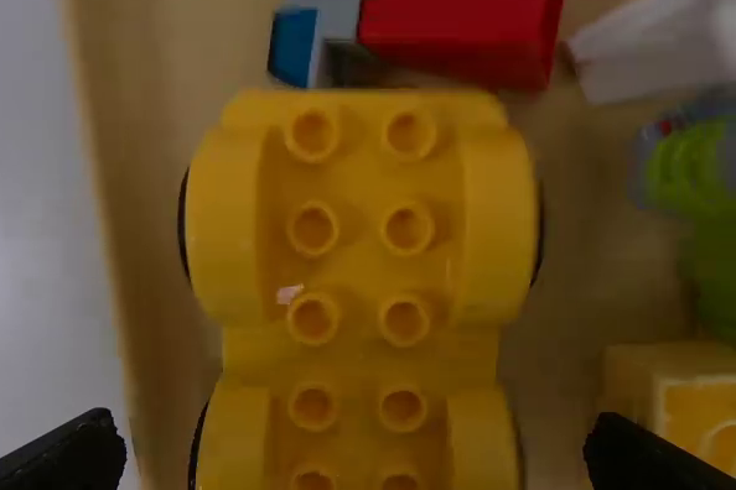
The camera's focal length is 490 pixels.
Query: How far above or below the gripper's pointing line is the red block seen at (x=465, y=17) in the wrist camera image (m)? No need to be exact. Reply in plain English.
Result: Roughly 0.07 metres up.
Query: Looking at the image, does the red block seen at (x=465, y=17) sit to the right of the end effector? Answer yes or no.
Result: Yes.
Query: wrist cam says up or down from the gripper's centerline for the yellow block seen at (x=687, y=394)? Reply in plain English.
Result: The gripper should go up.
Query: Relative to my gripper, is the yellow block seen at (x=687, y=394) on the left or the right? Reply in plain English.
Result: Right, I think.
